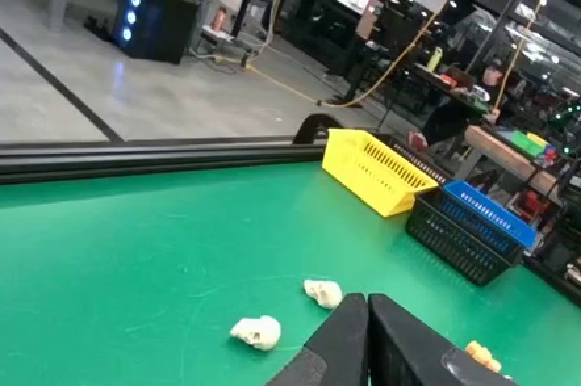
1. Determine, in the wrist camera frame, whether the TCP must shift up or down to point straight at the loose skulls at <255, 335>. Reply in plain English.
Down, as the camera sees it.
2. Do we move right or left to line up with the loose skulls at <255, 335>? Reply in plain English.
I'm going with left.
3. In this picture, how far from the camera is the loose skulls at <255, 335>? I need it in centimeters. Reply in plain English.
About 31.2 cm.
